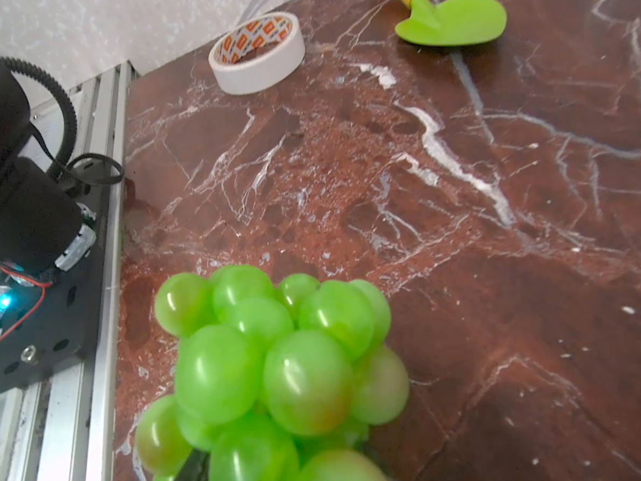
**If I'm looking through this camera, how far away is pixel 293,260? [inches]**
8 inches

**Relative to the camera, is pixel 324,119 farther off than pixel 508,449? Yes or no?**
yes

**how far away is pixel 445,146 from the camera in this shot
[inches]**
9 inches

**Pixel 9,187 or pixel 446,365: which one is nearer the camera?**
pixel 446,365

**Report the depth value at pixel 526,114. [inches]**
9 inches

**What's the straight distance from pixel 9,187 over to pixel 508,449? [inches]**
11 inches

